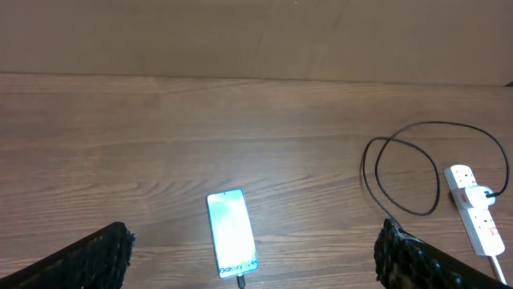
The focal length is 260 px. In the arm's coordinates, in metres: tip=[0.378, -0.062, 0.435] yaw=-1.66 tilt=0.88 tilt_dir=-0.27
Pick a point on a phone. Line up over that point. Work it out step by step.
Phone: at (230, 225)
Spot straight below the gripper: (208, 252)
Error right in the image ≈ 0.039 m
Error up in the image ≈ 0.049 m
Image right, in the arm's axes = (cos(yaw), sin(yaw)) = (cos(-1.66), sin(-1.66)) = (-0.089, -0.996)
Image up, in the arm's axes = (-sin(yaw), cos(yaw)) = (0.996, -0.089)
Move = error right × image right + error up × image up = 0.039 × (-0.089, -0.996) + 0.049 × (0.996, -0.089) = (0.045, -0.043) m
Target = tip + move = (0.378, -0.062) + (0.045, -0.043) = (0.423, -0.105) m
Length of the move = √(0.045² + (-0.043)²) = 0.062 m
Lined up already (within 0.02 m)? 0.062 ≥ 0.02, so no
